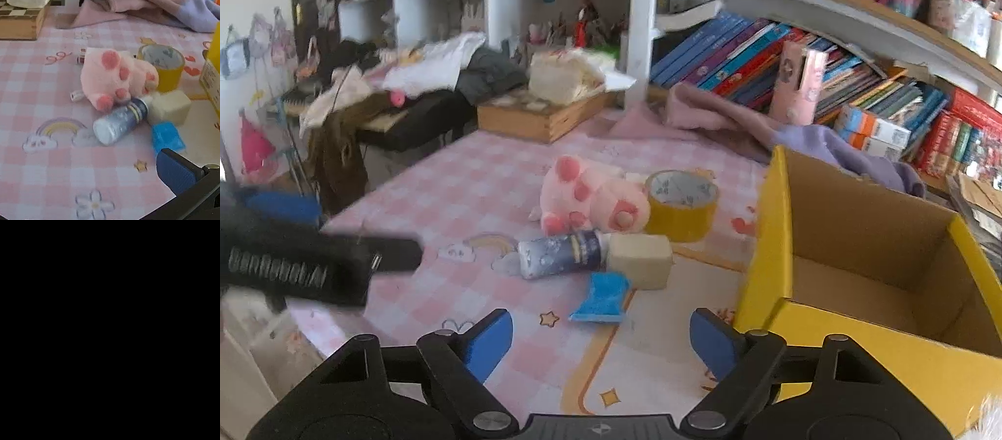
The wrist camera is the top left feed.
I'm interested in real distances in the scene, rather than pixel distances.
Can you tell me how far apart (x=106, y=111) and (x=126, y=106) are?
3.5 centimetres

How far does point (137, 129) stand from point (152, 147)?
0.034m

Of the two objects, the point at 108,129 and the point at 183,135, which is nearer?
the point at 108,129

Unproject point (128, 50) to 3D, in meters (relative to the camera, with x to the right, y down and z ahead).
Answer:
(0.037, -0.117, 0.500)

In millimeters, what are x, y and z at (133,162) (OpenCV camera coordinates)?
(29, 62, 300)

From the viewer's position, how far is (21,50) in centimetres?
45.3

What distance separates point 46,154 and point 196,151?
19.0 cm

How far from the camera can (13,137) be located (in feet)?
0.990

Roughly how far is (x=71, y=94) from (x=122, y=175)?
147 millimetres

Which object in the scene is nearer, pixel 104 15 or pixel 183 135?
pixel 183 135

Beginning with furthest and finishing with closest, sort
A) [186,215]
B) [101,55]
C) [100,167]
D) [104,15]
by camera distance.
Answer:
1. [104,15]
2. [101,55]
3. [100,167]
4. [186,215]

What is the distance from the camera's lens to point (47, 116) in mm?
337

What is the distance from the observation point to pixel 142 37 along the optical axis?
55.0 cm

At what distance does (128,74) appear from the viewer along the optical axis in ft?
1.084

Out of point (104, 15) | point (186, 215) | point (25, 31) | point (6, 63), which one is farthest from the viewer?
point (104, 15)

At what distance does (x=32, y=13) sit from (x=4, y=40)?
0.079 meters

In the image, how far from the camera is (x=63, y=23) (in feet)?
1.824

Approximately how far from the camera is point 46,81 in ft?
1.287

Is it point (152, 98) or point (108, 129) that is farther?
point (152, 98)

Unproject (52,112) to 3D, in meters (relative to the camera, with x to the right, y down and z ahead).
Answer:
(-0.078, 0.004, 0.344)

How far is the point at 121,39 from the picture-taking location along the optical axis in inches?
20.95

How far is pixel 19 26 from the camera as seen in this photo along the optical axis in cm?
46.3

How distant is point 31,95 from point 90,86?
9.3 cm
